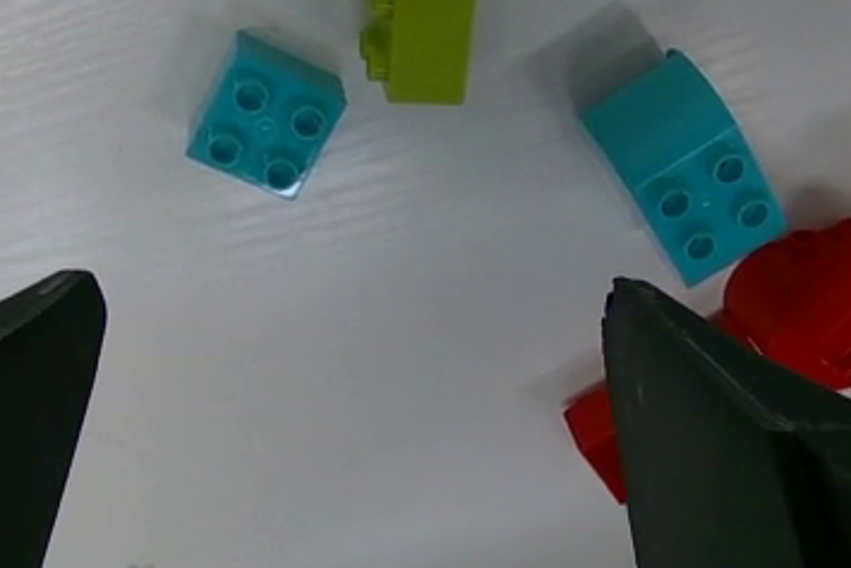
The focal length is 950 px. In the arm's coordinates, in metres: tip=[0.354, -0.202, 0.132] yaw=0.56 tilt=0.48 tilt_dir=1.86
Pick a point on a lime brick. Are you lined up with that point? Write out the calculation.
Lime brick: at (418, 25)
Where the gripper would land: (301, 101)
Offset right in the picture: about 0.028 m
Offset up in the picture: about 0.022 m
Picture right, in the arm's axes = (cos(yaw), sin(yaw)) = (cos(0.56), sin(0.56)) = (0.847, 0.531)
Picture up, in the arm's axes = (-sin(yaw), cos(yaw)) = (-0.531, 0.847)
Move = offset right * picture right + offset up * picture up = 0.028 * (0.847, 0.531) + 0.022 * (-0.531, 0.847) = (0.012, 0.034) m
New position = tip + move = (0.354, -0.202) + (0.012, 0.034) = (0.366, -0.168) m
Length of the move = sqrt(0.012^2 + 0.034^2) = 0.036 m
Lined up (within 0.02 m)? 0.036 >= 0.02, so no
